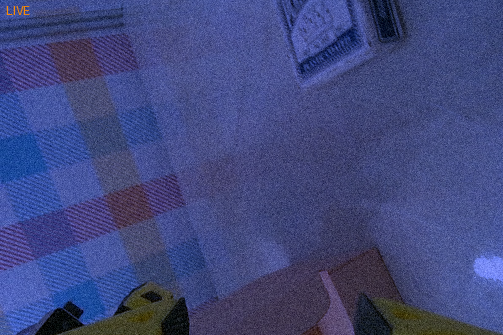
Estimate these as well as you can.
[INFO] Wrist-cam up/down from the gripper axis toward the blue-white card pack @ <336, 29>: up
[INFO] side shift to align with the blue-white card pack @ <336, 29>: right: 3.1 centimetres
